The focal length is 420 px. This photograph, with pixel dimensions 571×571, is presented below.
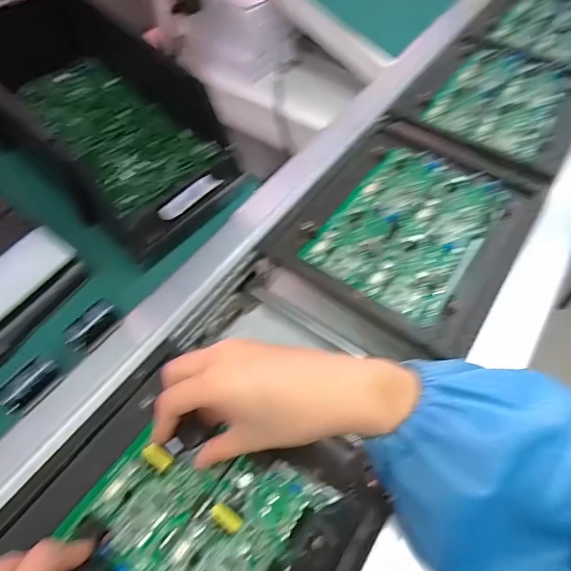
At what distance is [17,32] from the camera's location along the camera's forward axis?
1.344 feet

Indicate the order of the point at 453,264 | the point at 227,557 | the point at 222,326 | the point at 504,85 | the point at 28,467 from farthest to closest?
the point at 504,85, the point at 222,326, the point at 453,264, the point at 28,467, the point at 227,557

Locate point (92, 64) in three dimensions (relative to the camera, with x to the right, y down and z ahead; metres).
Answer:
(-0.221, -0.253, 0.478)

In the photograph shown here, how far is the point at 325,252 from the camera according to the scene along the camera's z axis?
45.1 centimetres

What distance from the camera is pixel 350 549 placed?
0.293m

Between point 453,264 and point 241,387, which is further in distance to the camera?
point 453,264

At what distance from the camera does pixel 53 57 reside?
443 millimetres

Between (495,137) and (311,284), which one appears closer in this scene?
(311,284)

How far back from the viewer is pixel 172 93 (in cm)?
43.8

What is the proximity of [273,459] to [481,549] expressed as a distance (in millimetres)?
154

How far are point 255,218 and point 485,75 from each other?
17.63 inches

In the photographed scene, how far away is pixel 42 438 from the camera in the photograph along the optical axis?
0.339 m

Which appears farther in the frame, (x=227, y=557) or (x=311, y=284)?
(x=311, y=284)

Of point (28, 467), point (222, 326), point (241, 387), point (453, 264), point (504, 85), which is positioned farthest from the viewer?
point (504, 85)

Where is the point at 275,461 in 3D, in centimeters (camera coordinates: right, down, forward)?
(-0.8, 14.1, 33.4)

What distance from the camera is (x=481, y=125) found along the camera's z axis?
56.7 cm

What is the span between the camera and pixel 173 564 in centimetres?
29.3

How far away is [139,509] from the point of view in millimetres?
314

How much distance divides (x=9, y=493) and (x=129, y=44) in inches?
16.10

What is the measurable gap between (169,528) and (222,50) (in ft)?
2.583

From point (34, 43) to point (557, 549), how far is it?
0.622 meters

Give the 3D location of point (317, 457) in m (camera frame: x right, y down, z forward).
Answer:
(0.026, 0.137, 0.331)

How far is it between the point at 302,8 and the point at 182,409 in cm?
66.1
